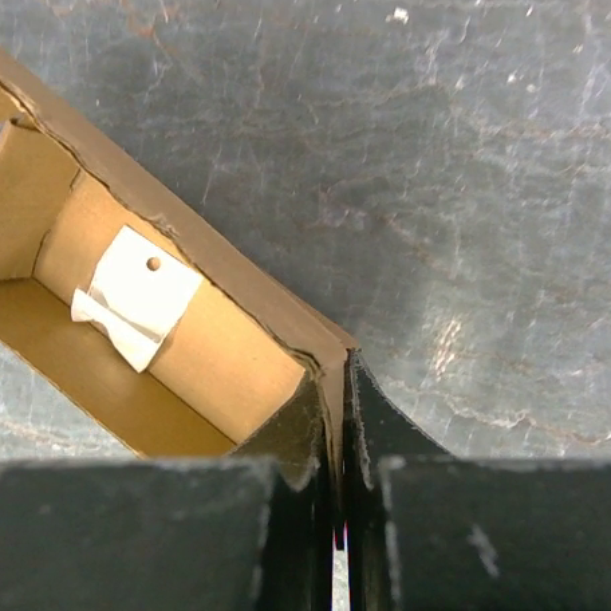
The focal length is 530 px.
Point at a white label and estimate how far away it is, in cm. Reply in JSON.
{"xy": [141, 290], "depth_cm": 27.7}
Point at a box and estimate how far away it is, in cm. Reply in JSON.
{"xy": [60, 189], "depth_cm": 27.1}
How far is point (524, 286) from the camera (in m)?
0.27
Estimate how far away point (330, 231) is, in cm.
27.6
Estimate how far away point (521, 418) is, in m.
0.28
